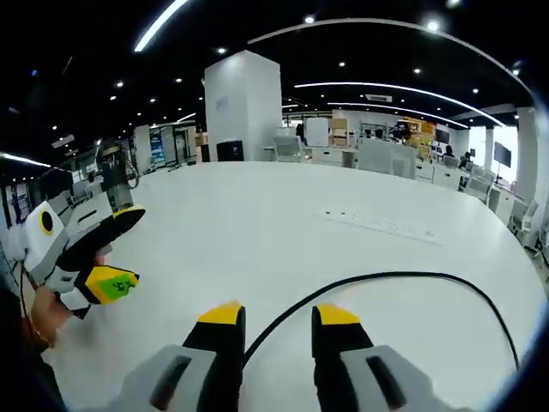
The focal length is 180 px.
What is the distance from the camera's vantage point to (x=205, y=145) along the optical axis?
10.558 feet

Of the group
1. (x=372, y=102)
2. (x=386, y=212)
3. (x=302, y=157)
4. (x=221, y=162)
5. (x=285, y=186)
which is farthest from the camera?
(x=372, y=102)

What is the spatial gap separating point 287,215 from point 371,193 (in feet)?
1.002

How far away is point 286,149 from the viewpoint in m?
2.398

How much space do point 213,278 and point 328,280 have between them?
152mm

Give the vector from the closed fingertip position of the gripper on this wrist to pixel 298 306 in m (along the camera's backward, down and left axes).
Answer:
(-0.035, 0.032, -0.010)

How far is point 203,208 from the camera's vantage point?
0.463 meters

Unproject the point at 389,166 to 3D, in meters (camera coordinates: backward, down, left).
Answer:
(-1.125, -0.387, -0.833)

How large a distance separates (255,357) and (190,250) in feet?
0.714

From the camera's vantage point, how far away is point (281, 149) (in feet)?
7.958

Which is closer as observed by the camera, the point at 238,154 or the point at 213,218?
the point at 213,218

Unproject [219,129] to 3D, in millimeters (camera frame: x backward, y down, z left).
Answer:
(-2742, -1531, 999)

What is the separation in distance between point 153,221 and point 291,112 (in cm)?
567.2

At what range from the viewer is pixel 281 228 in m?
0.341

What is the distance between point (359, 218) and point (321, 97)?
19.345 ft

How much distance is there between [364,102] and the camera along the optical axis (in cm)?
453.1

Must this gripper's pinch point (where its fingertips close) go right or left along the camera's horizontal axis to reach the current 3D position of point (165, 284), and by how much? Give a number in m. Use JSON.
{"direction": "left", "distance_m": 0.169}

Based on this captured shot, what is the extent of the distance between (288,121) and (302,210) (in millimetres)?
5236

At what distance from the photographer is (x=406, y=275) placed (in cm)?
19.7

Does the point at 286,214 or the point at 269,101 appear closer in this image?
the point at 286,214

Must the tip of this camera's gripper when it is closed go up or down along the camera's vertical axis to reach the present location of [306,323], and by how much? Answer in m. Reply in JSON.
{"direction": "down", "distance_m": 0.053}

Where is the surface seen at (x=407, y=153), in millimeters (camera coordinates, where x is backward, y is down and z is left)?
(-1016, -476, -953)

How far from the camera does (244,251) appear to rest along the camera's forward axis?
0.917ft

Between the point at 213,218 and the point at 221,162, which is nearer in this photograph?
the point at 213,218

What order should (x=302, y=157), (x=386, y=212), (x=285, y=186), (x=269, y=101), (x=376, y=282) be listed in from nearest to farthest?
(x=376, y=282) < (x=386, y=212) < (x=285, y=186) < (x=302, y=157) < (x=269, y=101)

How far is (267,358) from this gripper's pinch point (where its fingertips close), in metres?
0.075

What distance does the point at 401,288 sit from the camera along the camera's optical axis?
18.1 centimetres
